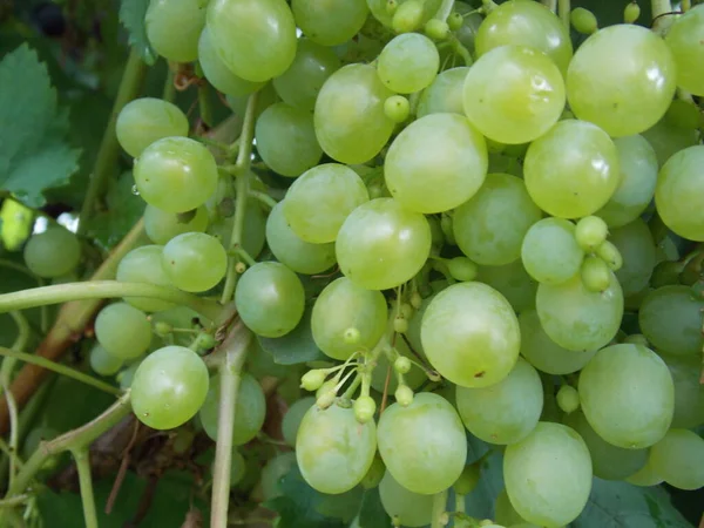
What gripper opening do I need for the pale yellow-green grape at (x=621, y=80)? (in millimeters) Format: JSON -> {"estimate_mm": 19}
